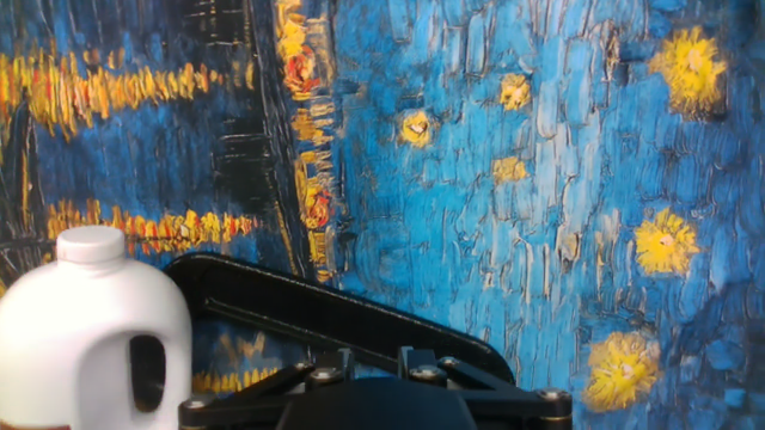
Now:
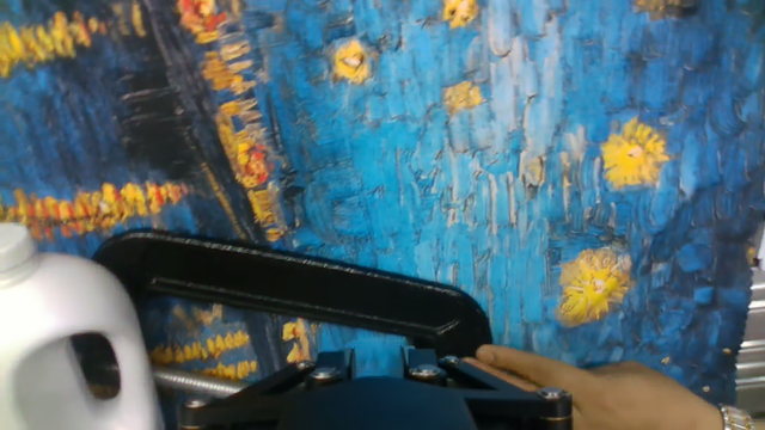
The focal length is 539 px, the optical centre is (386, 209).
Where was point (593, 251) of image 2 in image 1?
[622, 334]
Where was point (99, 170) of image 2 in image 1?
[188, 197]
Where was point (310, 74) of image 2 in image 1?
[379, 135]
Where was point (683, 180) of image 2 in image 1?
[713, 274]
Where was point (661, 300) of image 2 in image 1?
[690, 396]
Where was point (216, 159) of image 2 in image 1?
[288, 199]
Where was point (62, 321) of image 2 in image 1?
[128, 316]
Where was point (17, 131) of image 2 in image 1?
[128, 155]
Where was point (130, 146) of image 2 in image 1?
[218, 179]
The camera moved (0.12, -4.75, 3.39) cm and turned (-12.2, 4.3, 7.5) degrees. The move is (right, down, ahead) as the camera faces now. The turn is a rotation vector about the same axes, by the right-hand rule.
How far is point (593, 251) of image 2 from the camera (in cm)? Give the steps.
Match in image 1: (622, 334)
Lens distortion: small
Without the rotation = (622, 334) rotated by (12.2, -4.3, -7.5) degrees = (577, 188)
Disparity in y = 188 − 251 = -63 px
Pixels from centre = 188 − 209 = -21 px
Depth = (focal length × move down − pixels from centre × move ahead) ÷ disparity = (539 × (-4.75) − (-21) × 3.39) ÷ (-63) = (-2560.25 − (-71.19)) ÷ (-63) = -2489.06 ÷ (-63) = 39.5 cm
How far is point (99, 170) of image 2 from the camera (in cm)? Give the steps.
Match in image 1: (188, 197)
Lens distortion: small
Without the rotation = (188, 197) rotated by (12.2, -4.3, -7.5) degrees = (128, 108)
Disparity in y = 108 − 170 = -62 px
Pixels from centre = 108 − 209 = -101 px
Depth = (focal length × move down − pixels from centre × move ahead) ÷ disparity = (539 × (-4.75) − (-101) × 3.39) ÷ (-62) = (-2560.25 − (-342.39)) ÷ (-62) = -2217.86 ÷ (-62) = 35.8 cm
